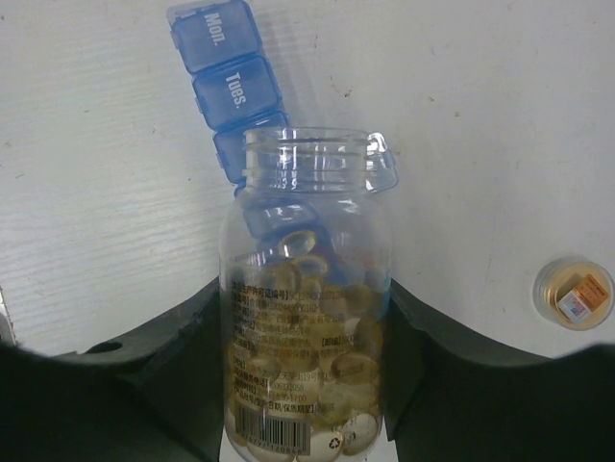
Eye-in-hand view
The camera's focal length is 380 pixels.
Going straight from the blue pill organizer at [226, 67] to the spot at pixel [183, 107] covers 39 mm.
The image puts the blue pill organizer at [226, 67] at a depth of 181 mm.
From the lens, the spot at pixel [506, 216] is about 215 mm away.
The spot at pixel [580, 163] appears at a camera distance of 214 mm.
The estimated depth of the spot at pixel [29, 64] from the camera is 200 mm.
